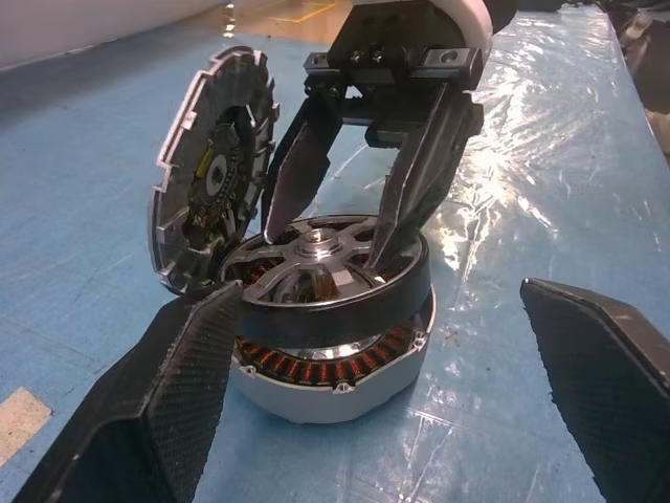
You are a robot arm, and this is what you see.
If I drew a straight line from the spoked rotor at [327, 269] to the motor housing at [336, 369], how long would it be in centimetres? Approximately 4 cm.
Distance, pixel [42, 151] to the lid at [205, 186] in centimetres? It's about 30 cm.
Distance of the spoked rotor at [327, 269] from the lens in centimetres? 15 cm, roughly.
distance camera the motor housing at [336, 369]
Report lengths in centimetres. The camera is 14 cm from the motor housing at [336, 369].
